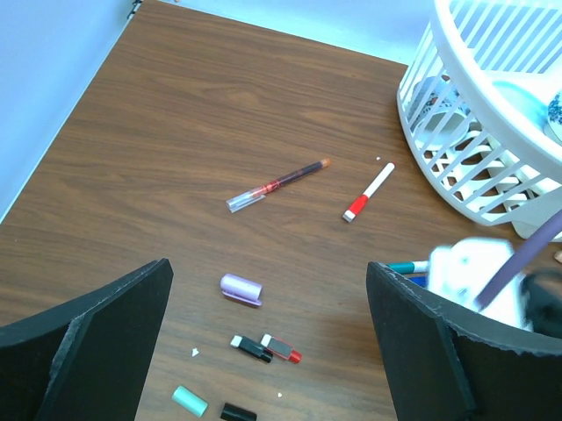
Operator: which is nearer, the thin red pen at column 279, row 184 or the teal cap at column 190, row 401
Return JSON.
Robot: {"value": "teal cap"}
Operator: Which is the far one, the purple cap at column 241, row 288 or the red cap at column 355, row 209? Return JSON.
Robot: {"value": "red cap"}
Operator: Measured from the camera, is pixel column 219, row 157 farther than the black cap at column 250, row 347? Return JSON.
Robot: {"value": true}
